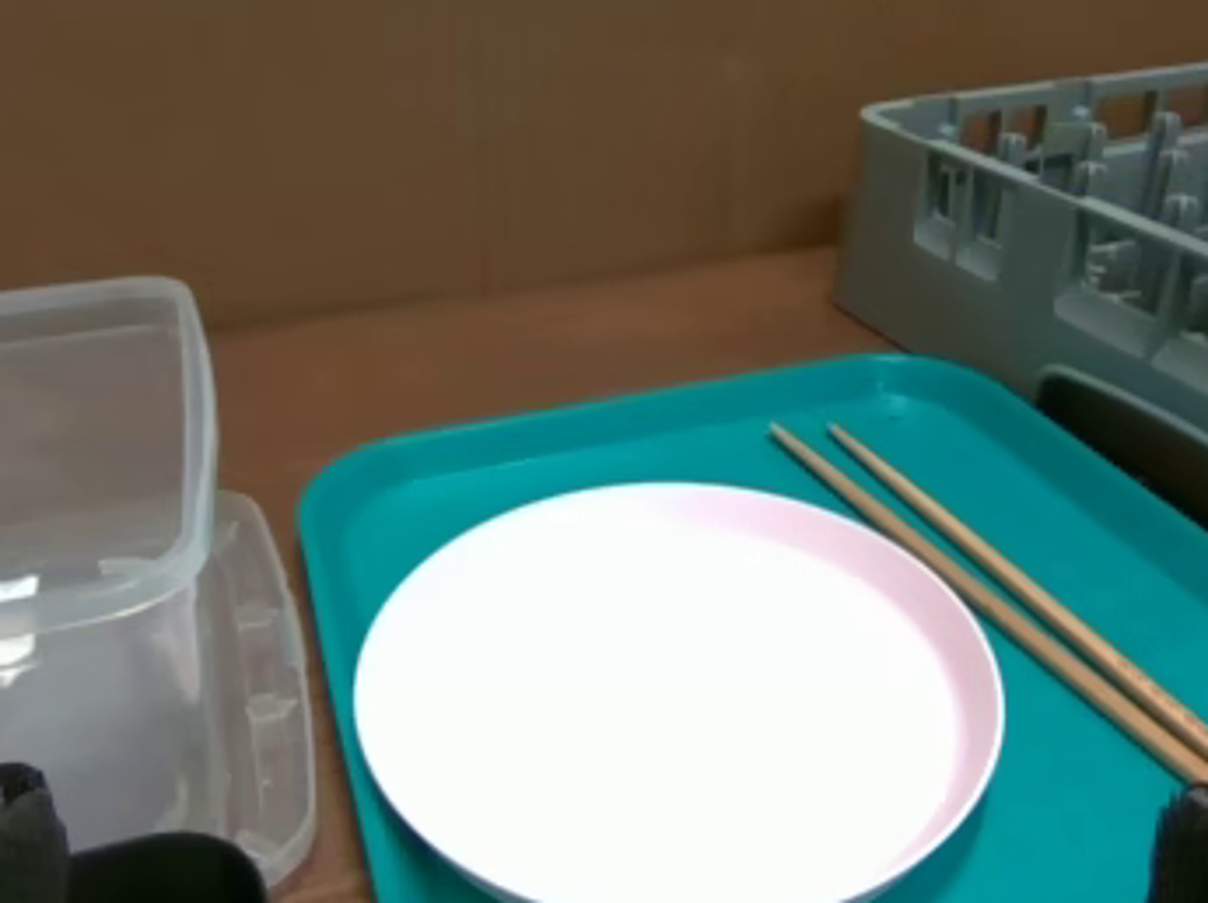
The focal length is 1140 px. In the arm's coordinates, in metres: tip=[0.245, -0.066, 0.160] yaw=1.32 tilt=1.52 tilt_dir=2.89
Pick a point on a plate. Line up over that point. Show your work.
Plate: pixel (684, 701)
Going straight down, the gripper lands: below the picture
Offset right in the picture ~ 0.023 m
Offset up in the picture ~ 0.196 m
Picture right, in the arm's axes = (cos(yaw), sin(yaw)) = (cos(1.32), sin(1.32)) = (0.248, 0.969)
Picture up, in the arm's axes = (-sin(yaw), cos(yaw)) = (-0.969, 0.248)
Move = offset right * picture right + offset up * picture up = 0.023 * (0.248, 0.969) + 0.196 * (-0.969, 0.248) = (-0.184, 0.071) m
Target = tip + move = (0.245, -0.066) + (-0.184, 0.071) = (0.061, 0.005) m
Distance to move = sqrt((-0.184)**2 + 0.071**2) = 0.197 m
Lined up before moving (within 0.02 m)? 0.197 >= 0.02, so no
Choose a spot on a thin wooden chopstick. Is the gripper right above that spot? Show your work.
Thin wooden chopstick: pixel (1080, 635)
Going straight down, the gripper lands: below the picture
Offset right in the picture ~ 0.152 m
Offset up in the picture ~ 0.223 m
Picture right, in the arm's axes = (cos(yaw), sin(yaw)) = (cos(1.32), sin(1.32)) = (0.248, 0.969)
Picture up, in the arm's axes = (-sin(yaw), cos(yaw)) = (-0.969, 0.248)
Move = offset right * picture right + offset up * picture up = 0.152 * (0.248, 0.969) + 0.223 * (-0.969, 0.248) = (-0.178, 0.203) m
Target = tip + move = (0.245, -0.066) + (-0.178, 0.203) = (0.067, 0.137) m
Distance to move = sqrt((-0.178)**2 + 0.203**2) = 0.270 m
Lined up (within 0.02 m)? 0.270 >= 0.02, so no
